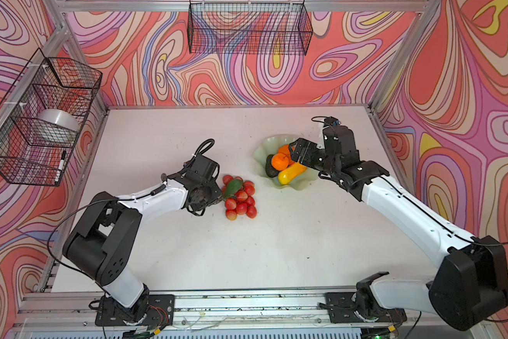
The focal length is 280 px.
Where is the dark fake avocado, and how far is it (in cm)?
(271, 172), 97.7 cm
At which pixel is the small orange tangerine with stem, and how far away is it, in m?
(279, 162), 0.962 m
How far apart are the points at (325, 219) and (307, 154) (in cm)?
29.5
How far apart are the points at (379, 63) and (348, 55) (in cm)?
14.0
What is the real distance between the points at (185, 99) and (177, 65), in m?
0.177
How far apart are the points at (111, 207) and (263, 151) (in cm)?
63.3
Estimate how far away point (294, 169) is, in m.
0.985
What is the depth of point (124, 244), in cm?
46.6
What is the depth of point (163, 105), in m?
1.270
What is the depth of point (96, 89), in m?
0.916
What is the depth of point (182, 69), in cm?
113.8
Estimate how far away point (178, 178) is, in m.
0.679
